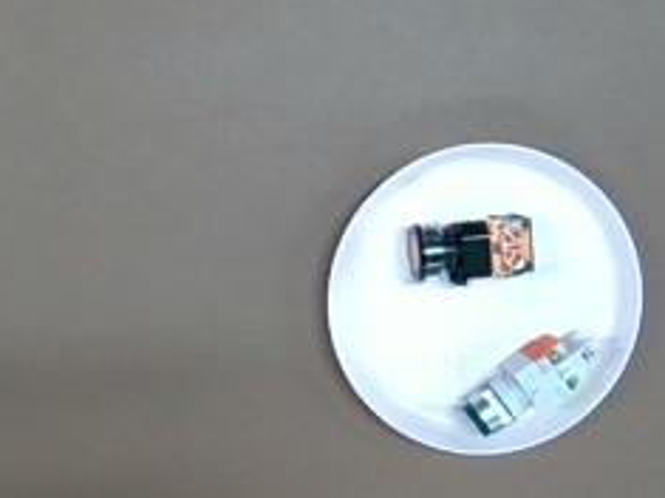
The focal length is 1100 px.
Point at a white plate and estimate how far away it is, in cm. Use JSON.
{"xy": [411, 343], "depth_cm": 66.0}
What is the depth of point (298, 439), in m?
0.673
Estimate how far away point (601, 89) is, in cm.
64.5
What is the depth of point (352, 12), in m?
0.644
